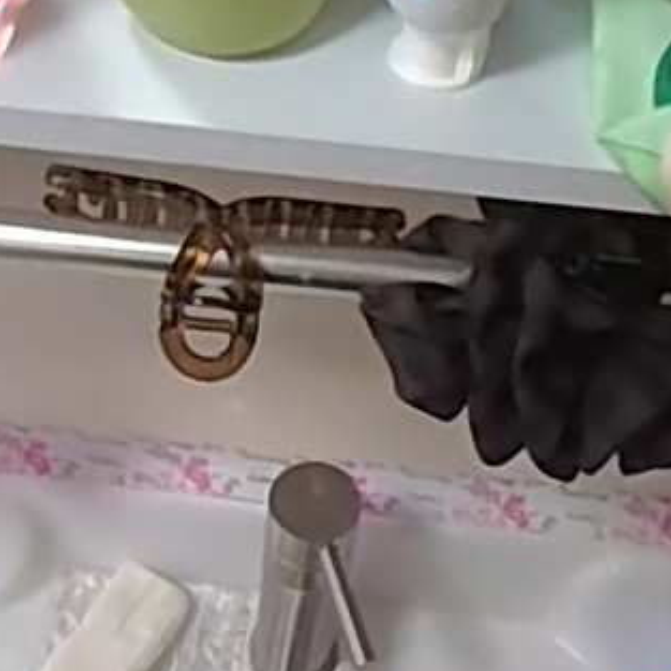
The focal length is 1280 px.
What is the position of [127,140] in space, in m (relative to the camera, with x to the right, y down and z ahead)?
(-0.065, -0.061, 0.403)

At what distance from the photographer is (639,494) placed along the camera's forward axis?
722mm

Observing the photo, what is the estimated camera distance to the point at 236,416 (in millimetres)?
744

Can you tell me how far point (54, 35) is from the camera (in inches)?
16.12

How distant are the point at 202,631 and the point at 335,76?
416 mm

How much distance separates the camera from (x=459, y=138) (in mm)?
432

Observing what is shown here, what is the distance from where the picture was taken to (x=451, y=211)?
0.447 meters

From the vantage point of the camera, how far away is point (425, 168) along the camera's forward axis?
1.324 feet

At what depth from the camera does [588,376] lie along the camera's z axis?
1.424 feet

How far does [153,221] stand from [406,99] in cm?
10.2

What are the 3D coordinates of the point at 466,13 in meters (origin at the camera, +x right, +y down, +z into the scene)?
(0.038, -0.092, 0.374)

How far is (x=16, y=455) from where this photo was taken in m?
0.706

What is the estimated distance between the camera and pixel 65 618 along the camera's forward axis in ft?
2.411

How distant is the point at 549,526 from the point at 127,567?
0.807ft

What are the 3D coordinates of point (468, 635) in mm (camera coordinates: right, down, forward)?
(78, 178, 747)

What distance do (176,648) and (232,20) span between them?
0.436m

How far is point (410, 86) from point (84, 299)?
1.112ft
